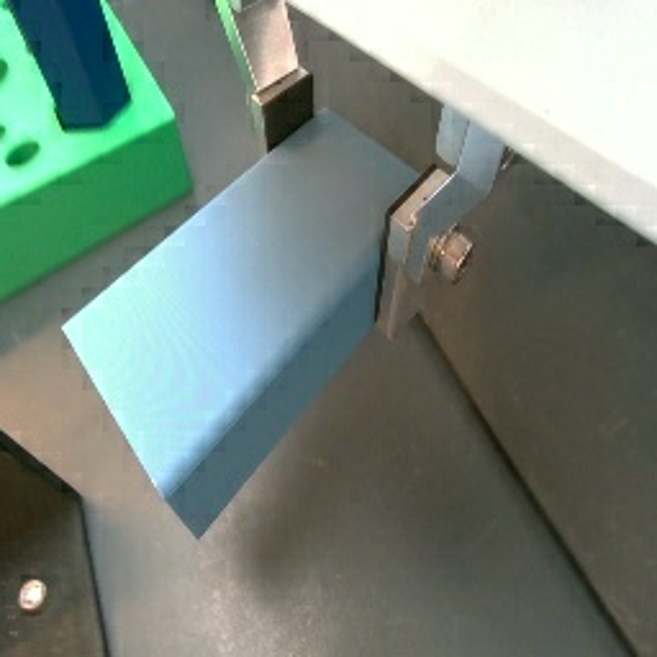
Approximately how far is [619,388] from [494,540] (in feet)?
0.26

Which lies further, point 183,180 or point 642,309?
point 183,180

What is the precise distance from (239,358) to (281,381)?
1.1cm

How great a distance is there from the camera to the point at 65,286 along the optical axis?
0.27m

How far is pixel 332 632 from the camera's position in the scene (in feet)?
0.60

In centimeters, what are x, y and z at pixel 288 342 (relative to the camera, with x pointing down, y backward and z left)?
(0.3, -10.3, 0.8)

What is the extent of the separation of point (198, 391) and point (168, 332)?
1.6cm

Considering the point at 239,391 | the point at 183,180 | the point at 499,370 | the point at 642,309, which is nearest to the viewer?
the point at 239,391

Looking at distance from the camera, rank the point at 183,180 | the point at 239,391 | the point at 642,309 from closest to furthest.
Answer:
the point at 239,391, the point at 642,309, the point at 183,180

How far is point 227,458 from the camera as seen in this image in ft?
0.33

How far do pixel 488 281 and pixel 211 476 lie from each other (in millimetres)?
179

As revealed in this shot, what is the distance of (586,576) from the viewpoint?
0.18 meters

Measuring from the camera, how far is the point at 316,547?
0.20 m

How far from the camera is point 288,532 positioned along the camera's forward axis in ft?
0.67

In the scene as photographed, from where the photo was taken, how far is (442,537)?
0.20 m

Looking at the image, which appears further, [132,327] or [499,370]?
[499,370]

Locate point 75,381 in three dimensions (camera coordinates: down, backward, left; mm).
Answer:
(24, -241, 149)

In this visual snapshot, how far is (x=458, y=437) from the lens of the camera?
22.4 centimetres

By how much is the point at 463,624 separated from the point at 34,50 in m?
0.33

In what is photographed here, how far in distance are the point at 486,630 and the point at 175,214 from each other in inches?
10.93

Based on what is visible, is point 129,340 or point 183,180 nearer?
point 129,340

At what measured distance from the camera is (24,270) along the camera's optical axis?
0.27m

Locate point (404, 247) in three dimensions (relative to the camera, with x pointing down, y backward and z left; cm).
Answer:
(-1.6, -10.6, -2.2)
